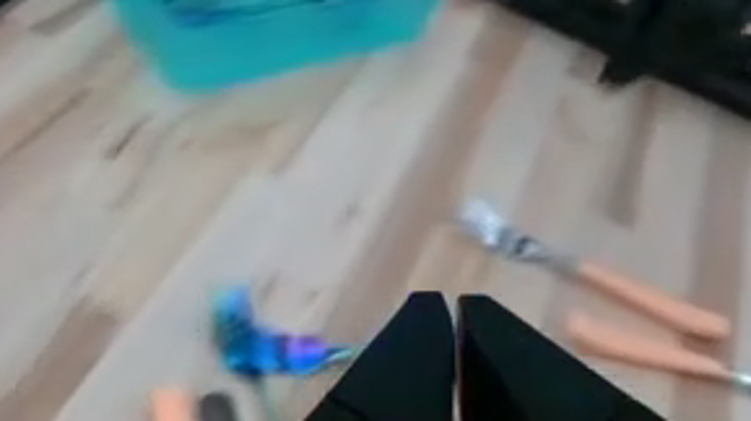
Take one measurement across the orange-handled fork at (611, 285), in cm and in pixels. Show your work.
True size ≈ 19.9 cm
Edges: (460, 212), (722, 339)
Size in pixels = sqrt((722 - 460)^2 + (339 - 212)^2) = 291 px
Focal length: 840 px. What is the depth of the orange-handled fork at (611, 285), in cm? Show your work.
Depth = focal length * true size / size in pixels = 840 * 19.9 / 291 = 57.4 cm
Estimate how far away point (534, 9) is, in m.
0.796
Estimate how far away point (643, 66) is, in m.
0.783
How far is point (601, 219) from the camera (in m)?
0.634
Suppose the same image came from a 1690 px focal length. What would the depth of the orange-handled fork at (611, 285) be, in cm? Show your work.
Depth = focal length * true size / size in pixels = 1690 * 19.9 / 291 = 115.6 cm
